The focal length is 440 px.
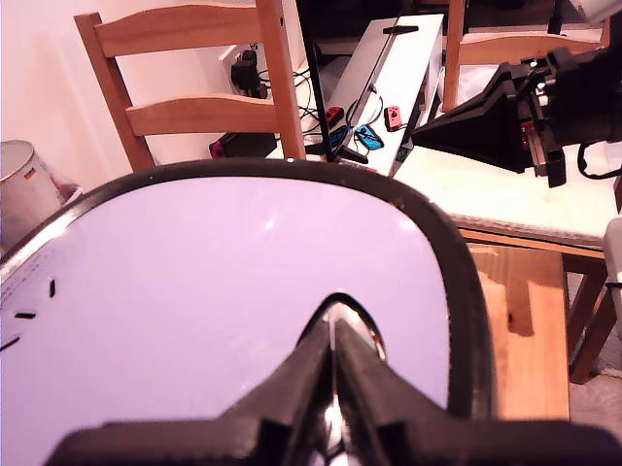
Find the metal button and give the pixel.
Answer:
(367,333)

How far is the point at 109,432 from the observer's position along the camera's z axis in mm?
57

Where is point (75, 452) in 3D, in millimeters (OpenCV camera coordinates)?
(-29, 27, 54)

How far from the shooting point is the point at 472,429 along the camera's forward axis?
5.5 cm

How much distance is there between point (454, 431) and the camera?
55mm

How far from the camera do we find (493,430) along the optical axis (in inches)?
2.16

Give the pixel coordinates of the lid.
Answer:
(213, 290)

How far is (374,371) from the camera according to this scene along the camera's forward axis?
0.316 feet

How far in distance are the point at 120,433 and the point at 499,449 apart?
4.7 centimetres

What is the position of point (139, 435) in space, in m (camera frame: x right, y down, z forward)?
(-0.022, 0.026, 0.056)

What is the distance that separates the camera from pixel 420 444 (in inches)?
2.08

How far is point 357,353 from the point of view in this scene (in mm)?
106

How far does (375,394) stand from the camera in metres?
0.086
